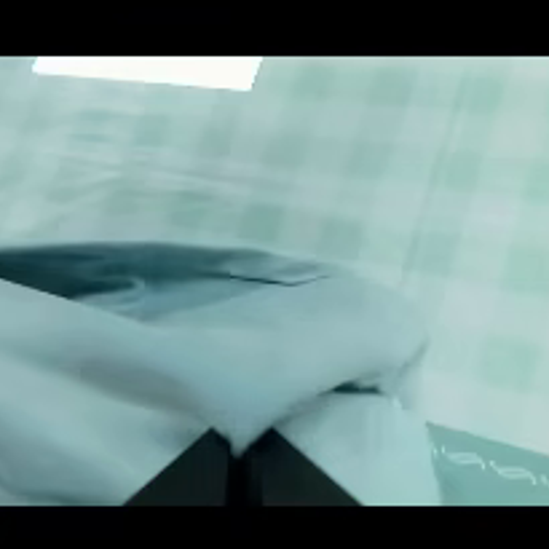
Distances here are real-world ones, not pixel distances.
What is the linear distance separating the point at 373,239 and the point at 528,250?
0.404 feet

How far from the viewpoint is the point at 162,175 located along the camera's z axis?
24.71 inches

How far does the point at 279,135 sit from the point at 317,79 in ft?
0.219

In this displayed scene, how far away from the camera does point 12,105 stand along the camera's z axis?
71.7 centimetres

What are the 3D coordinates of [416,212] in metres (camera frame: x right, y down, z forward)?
(0.122, -0.053, 0.545)

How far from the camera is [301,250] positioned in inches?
22.12

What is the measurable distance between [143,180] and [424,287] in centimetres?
30.2

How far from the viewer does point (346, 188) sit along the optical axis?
0.570 m

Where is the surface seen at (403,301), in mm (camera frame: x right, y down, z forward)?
(107, 23, 520)

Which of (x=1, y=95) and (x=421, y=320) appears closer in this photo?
(x=421, y=320)

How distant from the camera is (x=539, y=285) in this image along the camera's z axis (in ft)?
1.631

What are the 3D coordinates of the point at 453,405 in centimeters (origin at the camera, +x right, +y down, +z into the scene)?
(13.8, 10.2, 48.0)

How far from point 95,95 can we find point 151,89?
0.070 m

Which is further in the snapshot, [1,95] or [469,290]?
[1,95]

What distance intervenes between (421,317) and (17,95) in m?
0.532

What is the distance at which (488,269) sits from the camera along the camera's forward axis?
512 mm

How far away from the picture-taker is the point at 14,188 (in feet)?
2.218

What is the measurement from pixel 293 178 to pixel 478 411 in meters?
0.265

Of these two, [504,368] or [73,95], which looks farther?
[73,95]

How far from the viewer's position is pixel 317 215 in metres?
0.569

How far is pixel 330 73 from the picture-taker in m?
0.615
